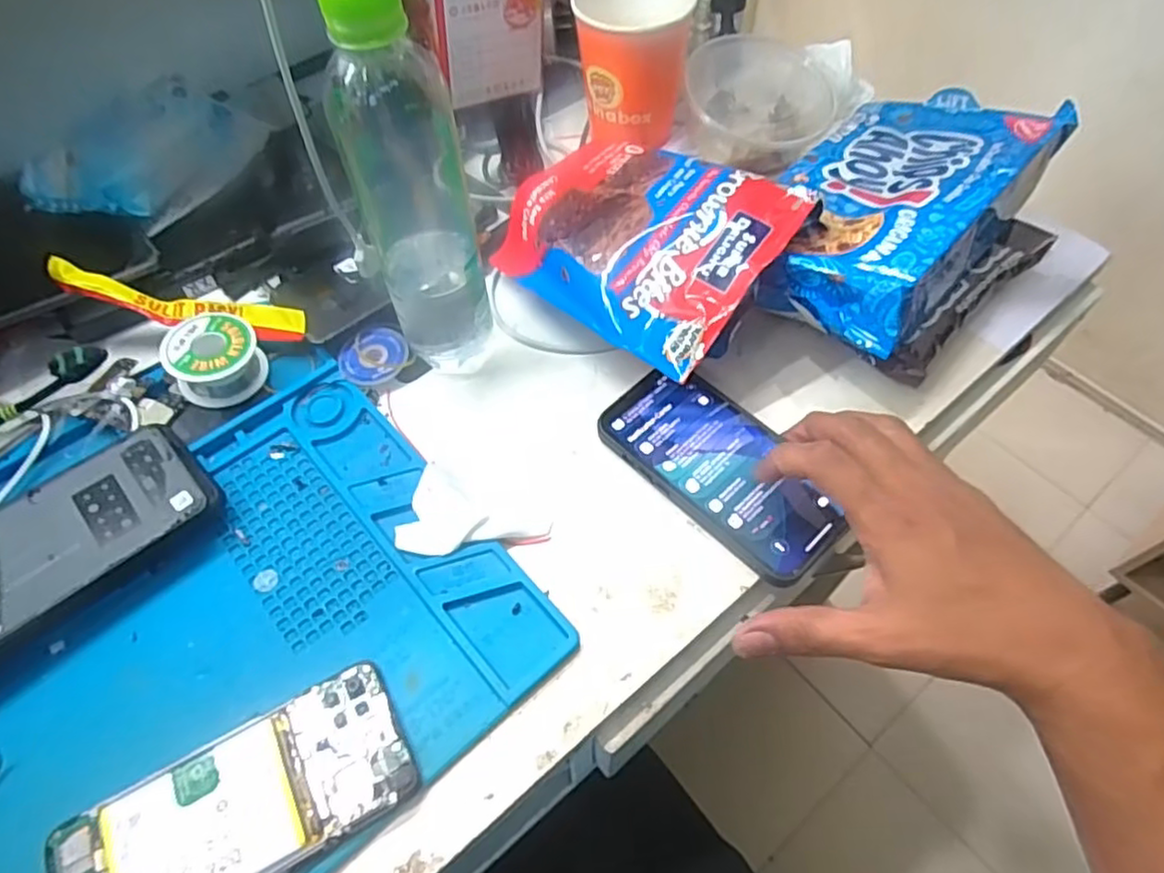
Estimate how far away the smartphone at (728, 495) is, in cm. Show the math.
Edge pixels: (631, 388), (823, 553)
True span parallel to the image plane ≈ 15.1 cm
Apparent span = √((823 − 631)² + (553 − 388)²) = 253 px
Focal length ≈ 680 px
Depth = focal length × true span ÷ apparent span = 680 × 15.1 ÷ 253 = 40.6 cm
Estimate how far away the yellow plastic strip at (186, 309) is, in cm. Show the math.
Edge pixels: (50, 278), (306, 334)
True span parallel to the image plane ≈ 16.9 cm
Apparent span = √((306 − 50)² + (334 − 278)²) = 262 px
Depth = focal length × true span ÷ apparent span = 680 × 16.9 ÷ 262 = 43.9 cm
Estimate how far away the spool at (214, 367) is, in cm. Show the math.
Edge pixels: (159, 360), (268, 360)
True span parallel to the image plane ≈ 6.9 cm
Apparent span = 268 − 159 = 109 px
Depth = focal length × true span ÷ apparent span = 680 × 6.9 ÷ 109 = 43.0 cm
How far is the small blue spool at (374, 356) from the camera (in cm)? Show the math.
Edge pixels: (338, 358), (409, 357)
True span parallel to the image plane ≈ 4.8 cm
Apparent span = √((409 − 338)² + (358 − 357)²) = 71 px
Depth = focal length × true span ÷ apparent span = 680 × 4.8 ÷ 71 = 46.0 cm
